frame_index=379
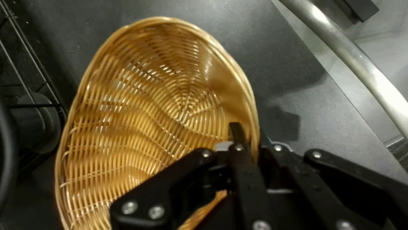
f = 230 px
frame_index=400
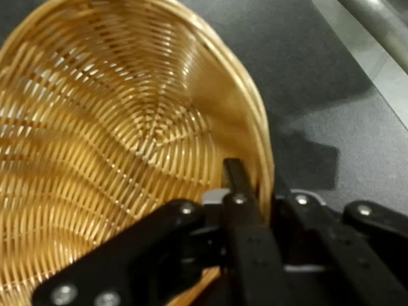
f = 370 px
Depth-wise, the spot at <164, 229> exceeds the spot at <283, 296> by 0.03 meters.
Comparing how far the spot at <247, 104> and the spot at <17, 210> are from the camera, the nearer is the spot at <247, 104>.
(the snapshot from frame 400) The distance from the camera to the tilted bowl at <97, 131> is 0.24 meters.
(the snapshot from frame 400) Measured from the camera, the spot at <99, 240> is 0.23 meters away.
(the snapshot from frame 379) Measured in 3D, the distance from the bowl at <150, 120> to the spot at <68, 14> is 0.24 meters.
